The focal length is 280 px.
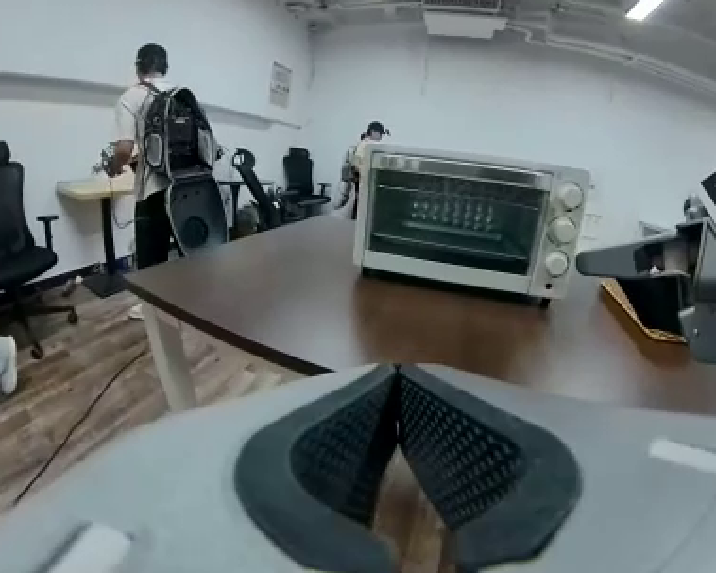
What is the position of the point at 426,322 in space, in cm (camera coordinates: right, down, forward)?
(10.5, 5.8, 44.3)

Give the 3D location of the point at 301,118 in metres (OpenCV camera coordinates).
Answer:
(-0.929, -2.523, 3.861)

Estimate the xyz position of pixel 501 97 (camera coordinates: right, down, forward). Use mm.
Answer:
(1856, -2423, 2891)

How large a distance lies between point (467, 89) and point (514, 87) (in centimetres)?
64.3

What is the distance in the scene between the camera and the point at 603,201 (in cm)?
288.7

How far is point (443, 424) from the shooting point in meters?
0.088

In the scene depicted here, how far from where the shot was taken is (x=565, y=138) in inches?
109.85

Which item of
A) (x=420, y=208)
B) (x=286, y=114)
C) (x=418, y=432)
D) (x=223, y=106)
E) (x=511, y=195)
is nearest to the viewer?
(x=418, y=432)

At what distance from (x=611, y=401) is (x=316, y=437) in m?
0.373

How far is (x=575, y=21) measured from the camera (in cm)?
193.7

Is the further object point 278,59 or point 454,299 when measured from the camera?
point 278,59

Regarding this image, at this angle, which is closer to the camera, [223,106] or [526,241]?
[526,241]

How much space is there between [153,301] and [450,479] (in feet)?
1.717

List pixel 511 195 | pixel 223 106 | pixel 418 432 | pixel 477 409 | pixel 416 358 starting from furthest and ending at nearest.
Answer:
1. pixel 223 106
2. pixel 511 195
3. pixel 416 358
4. pixel 418 432
5. pixel 477 409

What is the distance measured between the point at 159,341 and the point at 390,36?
4468mm

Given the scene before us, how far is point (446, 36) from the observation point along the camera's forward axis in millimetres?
2806

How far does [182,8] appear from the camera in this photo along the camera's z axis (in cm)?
161.6

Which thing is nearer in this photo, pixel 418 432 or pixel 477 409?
pixel 477 409

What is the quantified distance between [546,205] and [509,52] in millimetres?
3969

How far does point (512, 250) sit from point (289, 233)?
25.11 inches

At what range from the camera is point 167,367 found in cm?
57.8

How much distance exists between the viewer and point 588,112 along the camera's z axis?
2536 millimetres

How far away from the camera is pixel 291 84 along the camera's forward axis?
3393mm
